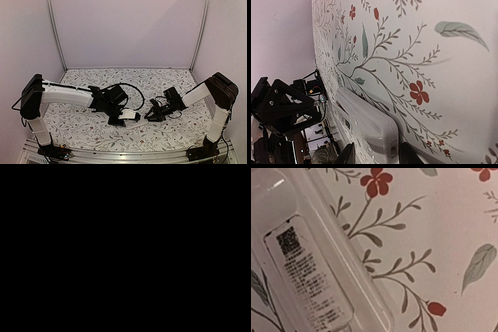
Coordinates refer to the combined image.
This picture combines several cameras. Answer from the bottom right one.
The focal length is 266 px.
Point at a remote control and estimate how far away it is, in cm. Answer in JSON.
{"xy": [330, 261], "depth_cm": 12.6}
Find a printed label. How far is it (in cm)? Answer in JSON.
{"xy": [310, 288], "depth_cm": 12.1}
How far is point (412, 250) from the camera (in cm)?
14.1
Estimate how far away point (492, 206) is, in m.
0.133
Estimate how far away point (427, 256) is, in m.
0.139
